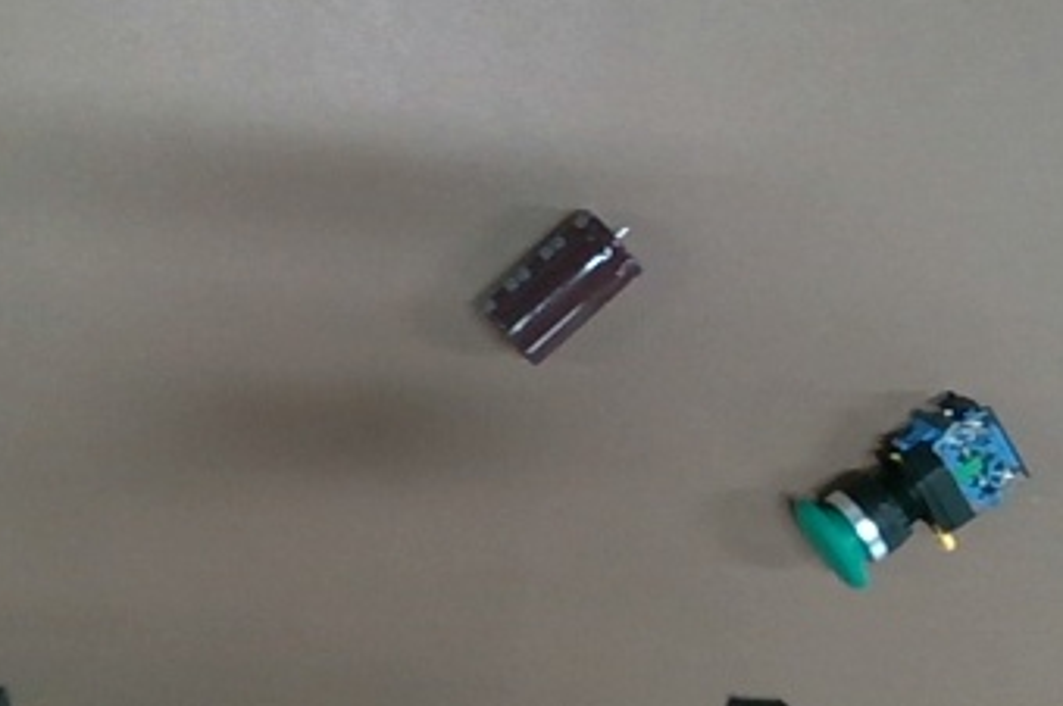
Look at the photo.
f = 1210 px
Please estimate how far the green-capped switch at (x=911, y=495) lies from the dark cylinder at (x=561, y=285). (Unit: millimeters)
That's roughly 155mm.
In the real world, how wide is the dark cylinder (millimeters)?
roughly 30mm
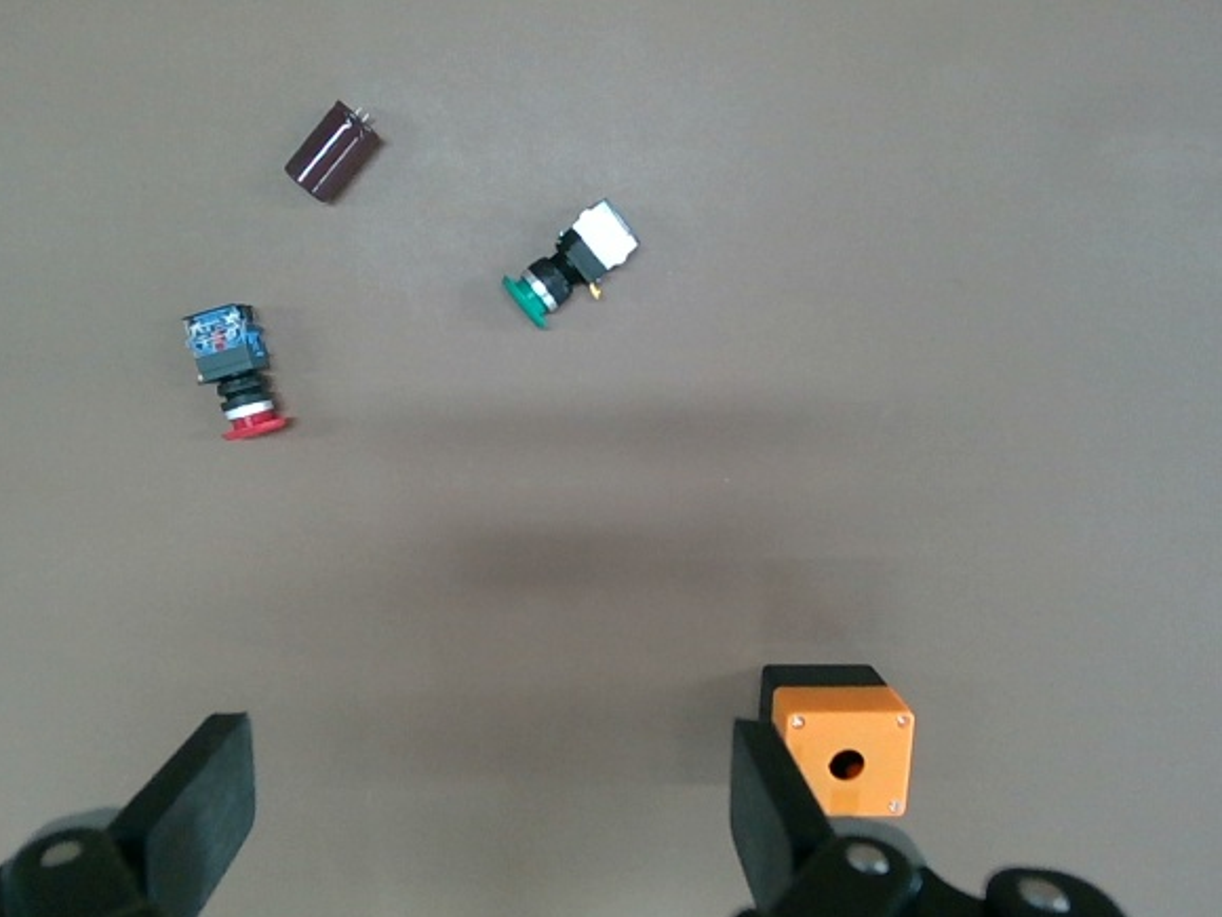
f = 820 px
Please estimate how far the dark cylinder at (x=333, y=152) lies from the green-capped switch at (x=569, y=268). (Unit: millimeters)
That's roughly 150mm.
